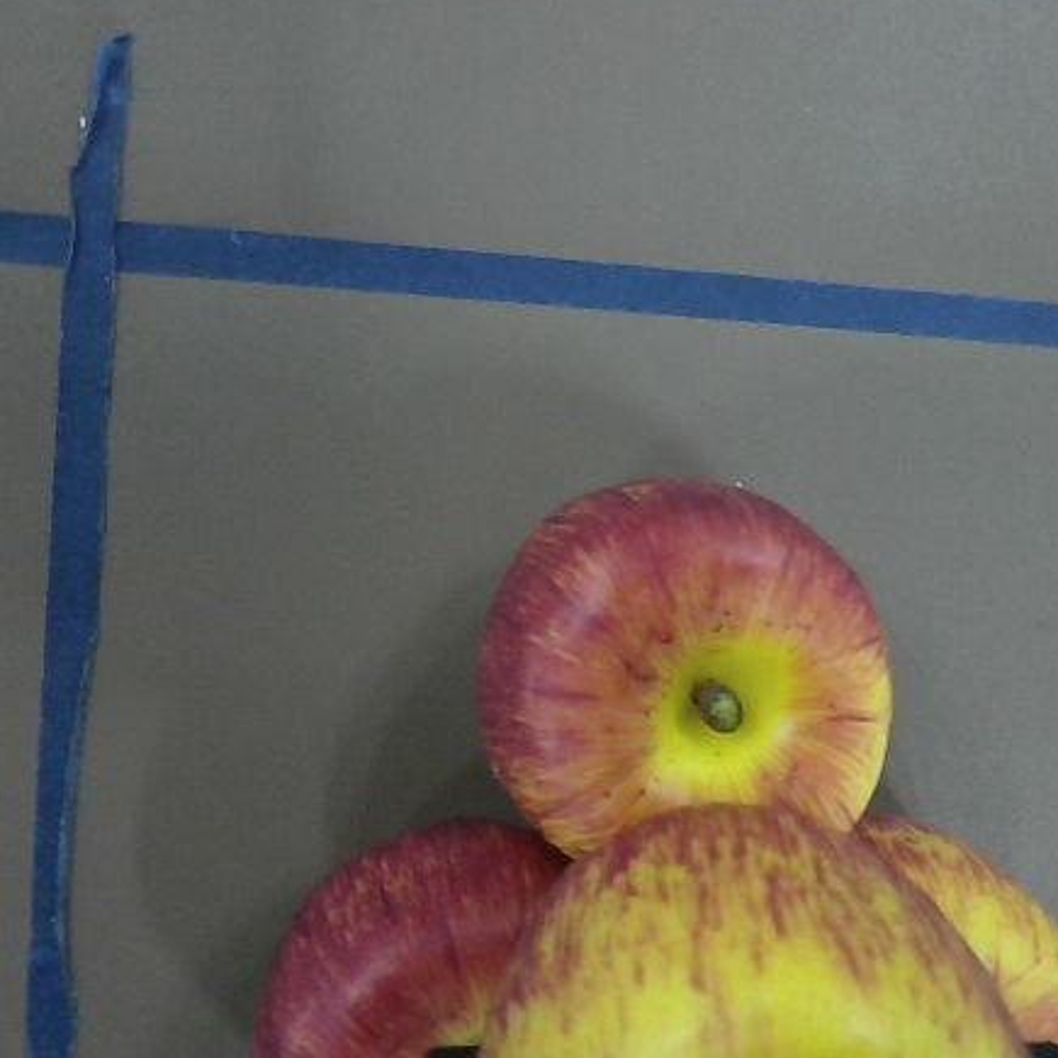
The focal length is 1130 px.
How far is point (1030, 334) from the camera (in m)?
0.245
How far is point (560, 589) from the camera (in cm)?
17.7
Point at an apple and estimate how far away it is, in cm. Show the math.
Position in the image: (687, 650)
Edges: (479, 678), (884, 641)
Span in pixels = √((884 - 479)² + (678 - 641)²) = 407 px
Actual span ≈ 6.7 cm
Distance = focal length × actual span / span in pixels = 1130 × 6.7 / 407 = 18.6 cm
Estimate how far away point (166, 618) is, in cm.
21.5
